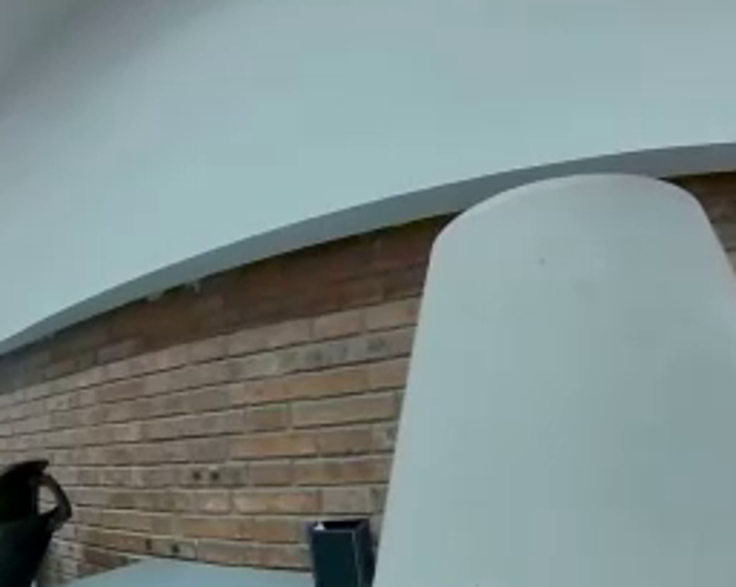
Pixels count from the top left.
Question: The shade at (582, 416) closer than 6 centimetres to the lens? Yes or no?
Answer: no

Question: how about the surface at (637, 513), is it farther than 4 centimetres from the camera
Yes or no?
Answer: yes

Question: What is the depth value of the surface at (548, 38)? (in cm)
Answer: 71.8 centimetres

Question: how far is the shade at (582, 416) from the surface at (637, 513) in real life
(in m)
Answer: 0.033 metres

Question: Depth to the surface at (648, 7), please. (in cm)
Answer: 64.9 centimetres

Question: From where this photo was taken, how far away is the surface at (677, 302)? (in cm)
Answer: 12.0 centimetres

